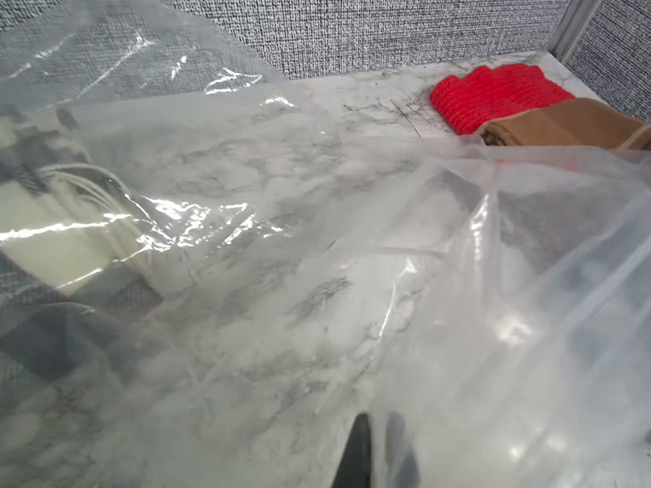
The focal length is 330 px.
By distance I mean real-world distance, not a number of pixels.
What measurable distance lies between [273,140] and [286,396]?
27.7 centimetres

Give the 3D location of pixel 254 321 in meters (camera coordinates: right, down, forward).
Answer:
(-0.057, 0.062, 0.285)

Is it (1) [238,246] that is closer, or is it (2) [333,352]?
(2) [333,352]

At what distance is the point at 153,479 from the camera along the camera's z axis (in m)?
0.228

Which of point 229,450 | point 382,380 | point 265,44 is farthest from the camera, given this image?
point 265,44

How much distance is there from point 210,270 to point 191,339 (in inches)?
2.36

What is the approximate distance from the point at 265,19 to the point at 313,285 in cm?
34.4

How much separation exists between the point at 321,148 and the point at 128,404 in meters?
0.298

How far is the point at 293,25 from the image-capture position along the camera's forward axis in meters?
0.451

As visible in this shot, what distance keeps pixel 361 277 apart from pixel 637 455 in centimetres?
26.7

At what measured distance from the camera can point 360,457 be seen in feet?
0.244

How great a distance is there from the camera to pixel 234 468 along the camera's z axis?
9.08 inches

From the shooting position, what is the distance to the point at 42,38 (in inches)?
15.35

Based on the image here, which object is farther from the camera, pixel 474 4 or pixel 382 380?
pixel 474 4

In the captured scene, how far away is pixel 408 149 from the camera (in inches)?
16.02

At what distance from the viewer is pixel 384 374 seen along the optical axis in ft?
0.870

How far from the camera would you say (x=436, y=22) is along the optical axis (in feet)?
1.654

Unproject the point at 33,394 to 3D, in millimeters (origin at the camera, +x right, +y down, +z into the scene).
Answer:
(-204, 100, 262)

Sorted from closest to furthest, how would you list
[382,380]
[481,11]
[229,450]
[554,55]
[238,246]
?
[229,450]
[382,380]
[238,246]
[481,11]
[554,55]

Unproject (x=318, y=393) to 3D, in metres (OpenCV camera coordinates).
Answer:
(-0.003, 0.109, 0.256)

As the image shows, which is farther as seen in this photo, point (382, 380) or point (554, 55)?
point (554, 55)

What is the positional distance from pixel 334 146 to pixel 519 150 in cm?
22.4

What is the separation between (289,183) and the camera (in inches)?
14.68
